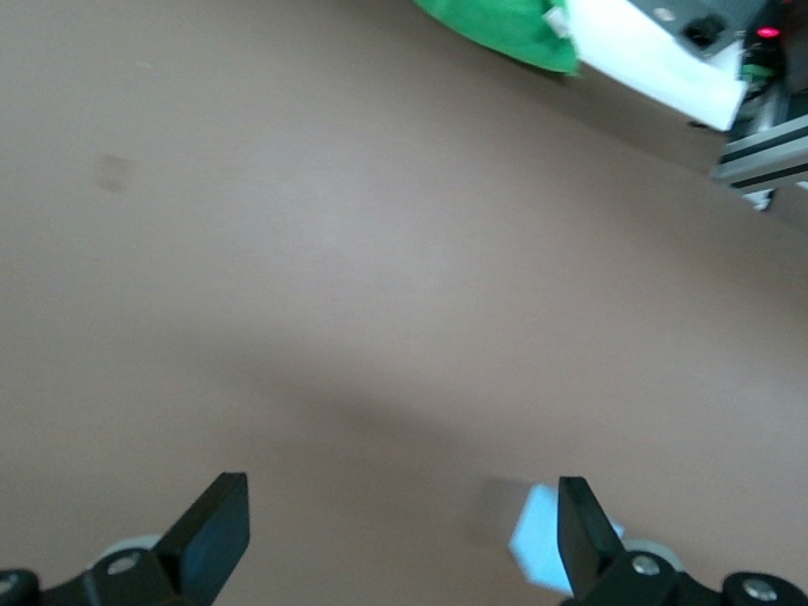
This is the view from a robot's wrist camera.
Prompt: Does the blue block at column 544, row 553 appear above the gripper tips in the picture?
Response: No.

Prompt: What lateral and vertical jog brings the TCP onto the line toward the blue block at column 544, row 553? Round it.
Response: Right 4 inches, down 8 inches.

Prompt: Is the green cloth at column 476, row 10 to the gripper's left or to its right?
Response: Right.

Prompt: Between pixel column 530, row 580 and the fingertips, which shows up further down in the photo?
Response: Pixel column 530, row 580.

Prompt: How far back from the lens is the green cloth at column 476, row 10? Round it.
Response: 16 inches.

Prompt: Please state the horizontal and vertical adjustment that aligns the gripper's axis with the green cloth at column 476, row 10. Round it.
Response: Right 2 inches, up 10 inches.

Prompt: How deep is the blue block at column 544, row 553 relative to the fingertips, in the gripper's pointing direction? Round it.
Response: 12 inches.

